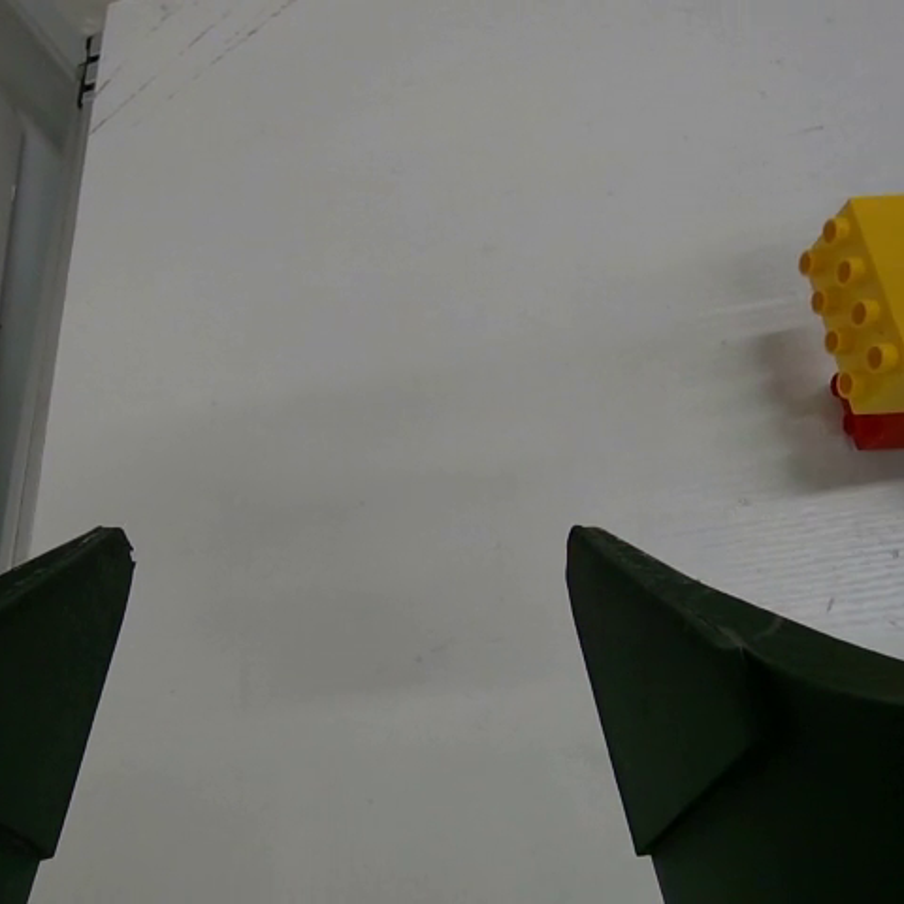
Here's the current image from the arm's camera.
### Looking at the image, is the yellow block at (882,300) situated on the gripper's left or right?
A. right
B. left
A.

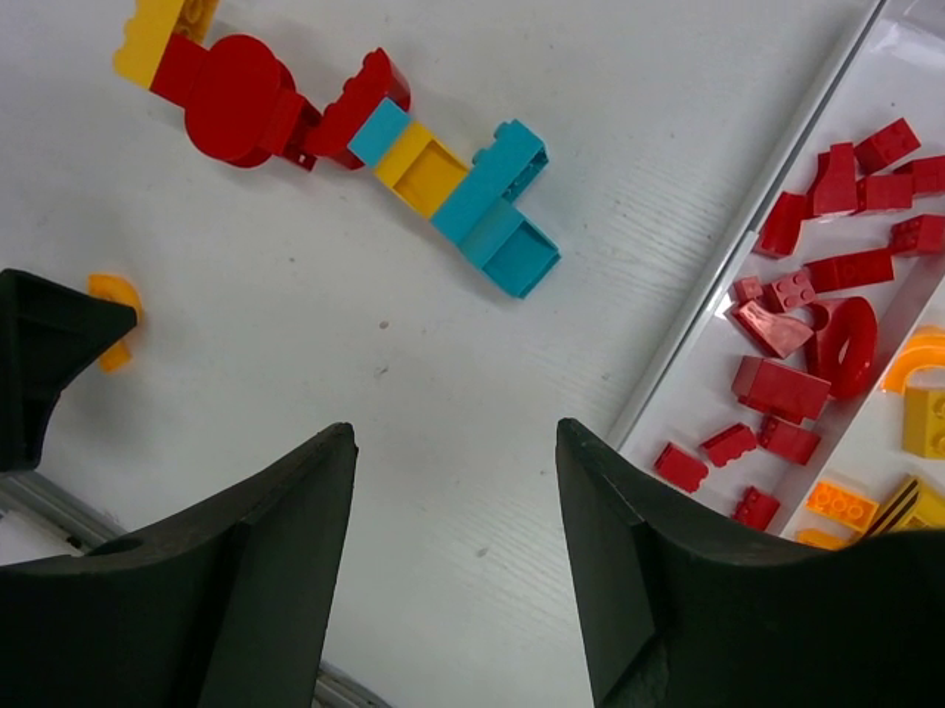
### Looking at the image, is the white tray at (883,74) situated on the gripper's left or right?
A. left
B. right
B.

